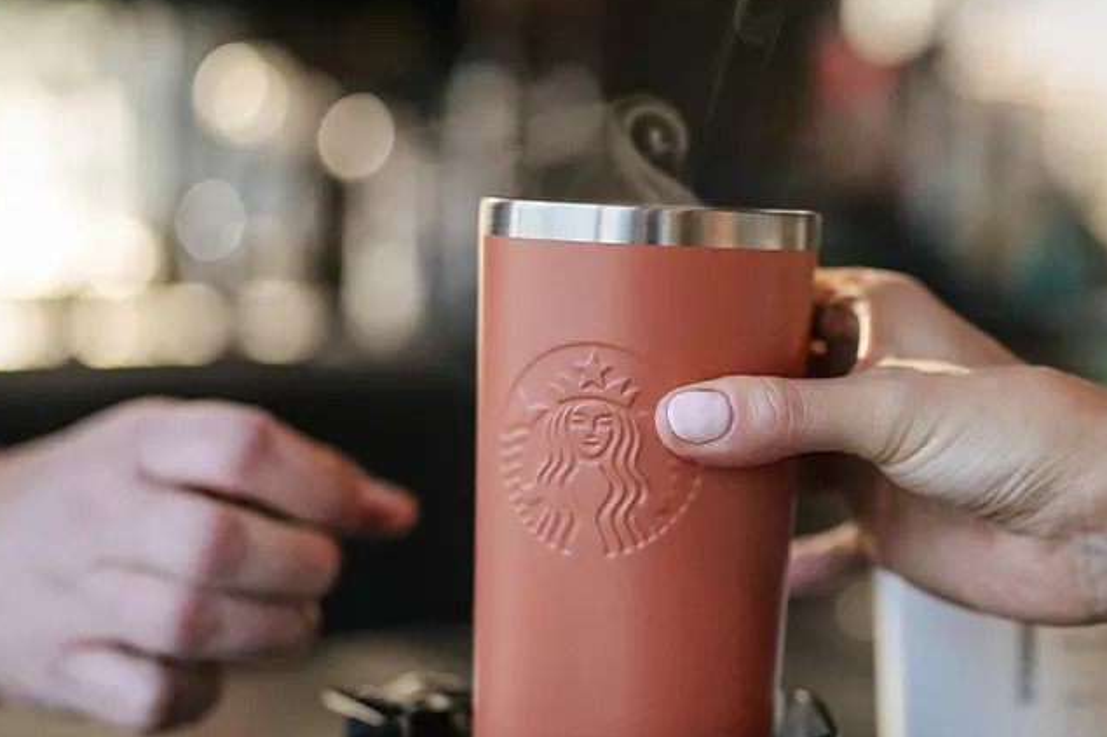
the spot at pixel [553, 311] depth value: 819 millimetres
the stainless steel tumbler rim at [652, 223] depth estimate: 811 millimetres
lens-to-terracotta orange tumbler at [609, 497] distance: 826 millimetres
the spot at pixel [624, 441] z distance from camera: 822 millimetres
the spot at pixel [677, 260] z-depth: 819 millimetres
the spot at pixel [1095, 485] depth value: 884 millimetres
